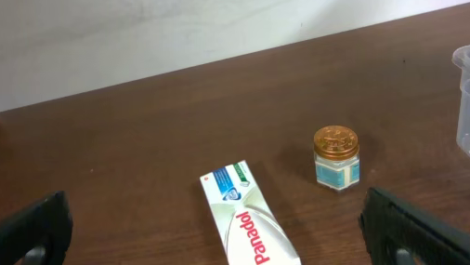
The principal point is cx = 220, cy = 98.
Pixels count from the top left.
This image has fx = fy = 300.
> What is the vector from the point where the gripper's fingertips close together to the small gold-lidded jar? Camera axes: x right, y down, z forward. Unit: centimeters.
10.8, 0.3, 18.2
